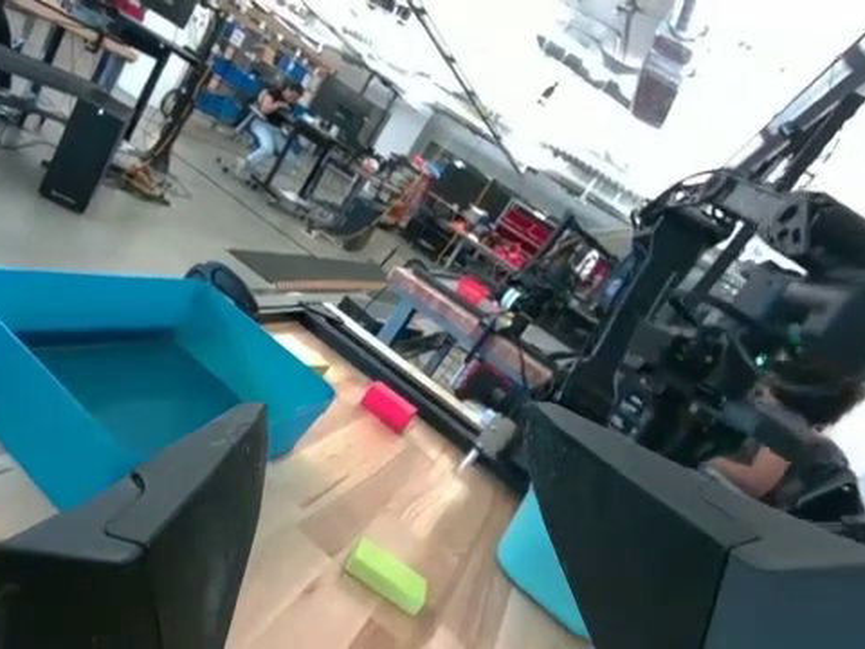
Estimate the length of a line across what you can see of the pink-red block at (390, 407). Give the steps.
Physical span ≈ 6.3 cm
Edges: (368, 390), (409, 423)
Span in pixels = √((409 - 368)² + (423 - 390)²) = 53 px
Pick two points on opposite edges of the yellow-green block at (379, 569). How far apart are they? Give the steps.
Physical span ≈ 6.3 cm
Edges: (352, 551), (424, 599)
Span in pixels = √((424 - 352)² + (599 - 551)²) = 87 px
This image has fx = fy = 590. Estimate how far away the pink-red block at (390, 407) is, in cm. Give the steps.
Depth = focal length × physical span / span in pixels = 590 × 6.3 / 53 = 70.1 cm
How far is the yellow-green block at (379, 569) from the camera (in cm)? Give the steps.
Depth = focal length × physical span / span in pixels = 590 × 6.3 / 87 = 42.7 cm
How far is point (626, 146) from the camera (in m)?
4.15
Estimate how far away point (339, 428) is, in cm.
62.6
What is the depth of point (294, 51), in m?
4.80
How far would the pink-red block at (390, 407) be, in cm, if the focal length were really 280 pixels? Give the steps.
Depth = focal length × physical span / span in pixels = 280 × 6.3 / 53 = 33.3 cm
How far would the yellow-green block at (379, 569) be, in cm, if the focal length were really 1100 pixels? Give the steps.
Depth = focal length × physical span / span in pixels = 1100 × 6.3 / 87 = 79.7 cm
